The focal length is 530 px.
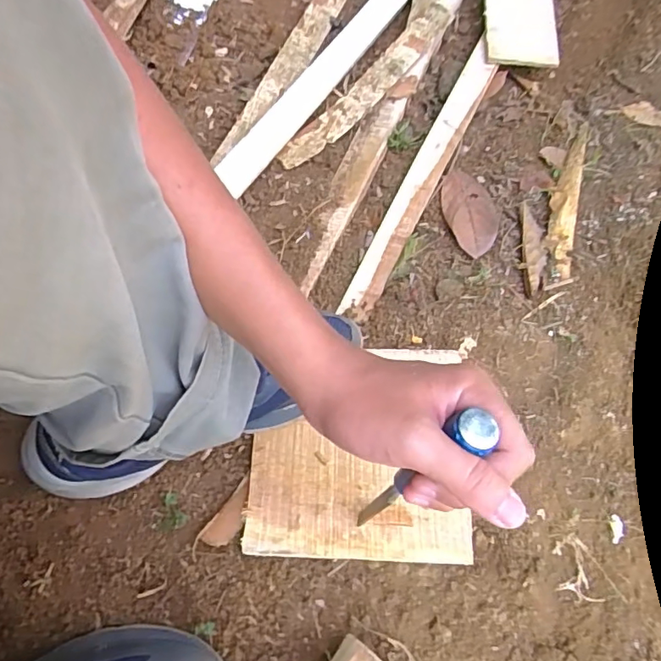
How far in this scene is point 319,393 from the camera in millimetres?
269

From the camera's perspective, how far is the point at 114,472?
0.414m

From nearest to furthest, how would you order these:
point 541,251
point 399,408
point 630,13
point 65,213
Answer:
point 65,213
point 399,408
point 541,251
point 630,13

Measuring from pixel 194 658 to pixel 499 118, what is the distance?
664 mm

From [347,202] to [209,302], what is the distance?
0.369m

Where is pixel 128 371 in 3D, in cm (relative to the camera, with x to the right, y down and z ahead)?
(-8.6, 1.7, 22.6)

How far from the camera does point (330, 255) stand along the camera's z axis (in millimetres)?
595

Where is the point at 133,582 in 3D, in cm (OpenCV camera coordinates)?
(-16.1, 20.6, 43.6)

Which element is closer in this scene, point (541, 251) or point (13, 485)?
point (13, 485)

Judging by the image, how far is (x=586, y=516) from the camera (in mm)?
521

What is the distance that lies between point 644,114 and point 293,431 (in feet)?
1.894

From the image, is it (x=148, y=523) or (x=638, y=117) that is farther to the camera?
(x=638, y=117)

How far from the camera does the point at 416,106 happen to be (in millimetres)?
677

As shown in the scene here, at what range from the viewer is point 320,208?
61.5cm

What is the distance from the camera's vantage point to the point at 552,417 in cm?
52.5

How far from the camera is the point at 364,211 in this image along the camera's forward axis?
2.055 feet

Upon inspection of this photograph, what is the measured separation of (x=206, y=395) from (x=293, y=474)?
16.9cm

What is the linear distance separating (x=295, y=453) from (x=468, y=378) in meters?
0.255

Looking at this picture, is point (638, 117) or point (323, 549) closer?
point (323, 549)

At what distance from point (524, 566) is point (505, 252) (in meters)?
0.323

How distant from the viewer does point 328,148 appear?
653mm

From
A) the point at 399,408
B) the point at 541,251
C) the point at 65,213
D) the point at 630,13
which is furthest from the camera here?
the point at 630,13

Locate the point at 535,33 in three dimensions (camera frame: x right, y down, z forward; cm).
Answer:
(24.9, -36.1, 64.8)
